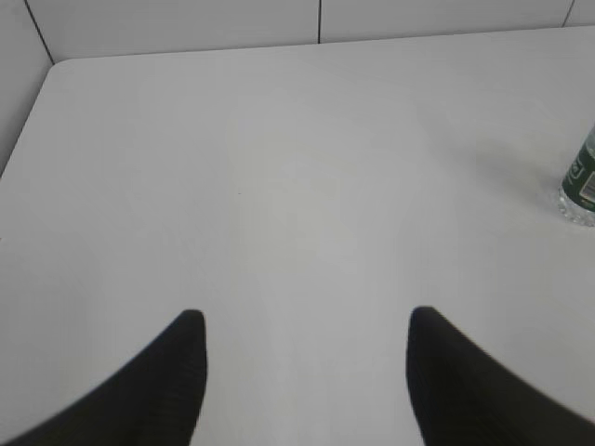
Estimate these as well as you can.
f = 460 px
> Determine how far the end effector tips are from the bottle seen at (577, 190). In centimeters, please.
40.9 centimeters
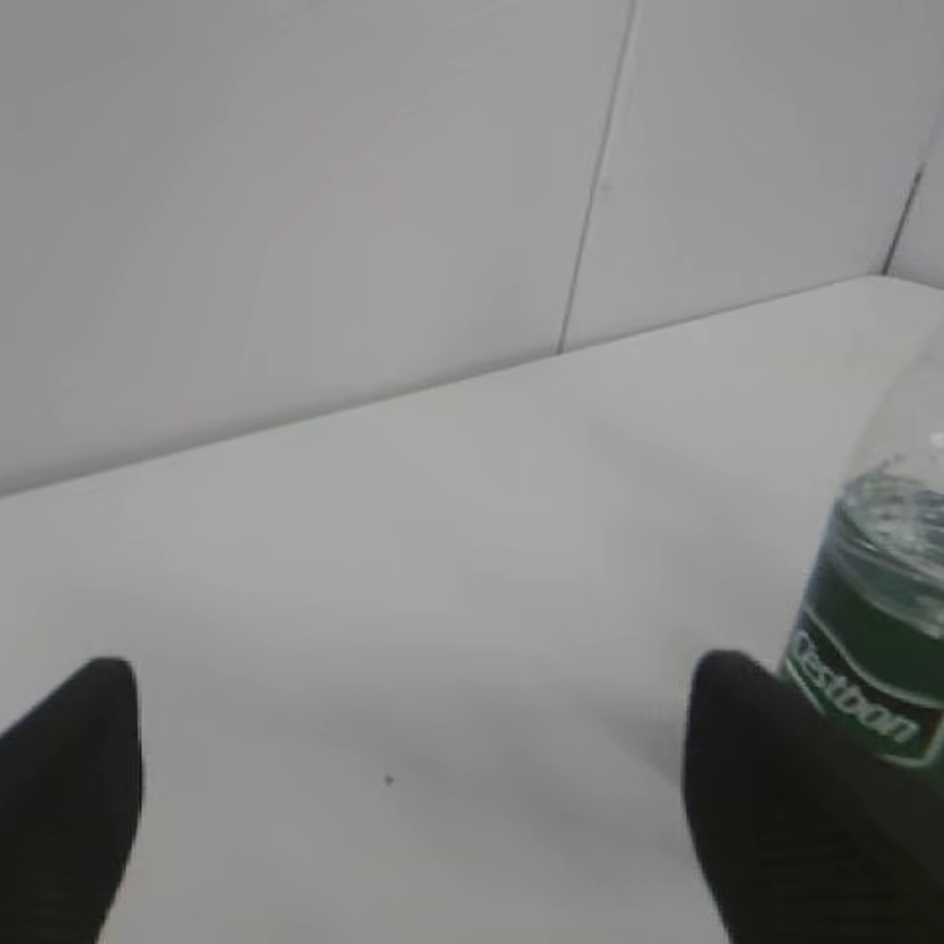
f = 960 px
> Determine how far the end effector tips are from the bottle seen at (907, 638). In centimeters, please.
13.0 centimeters
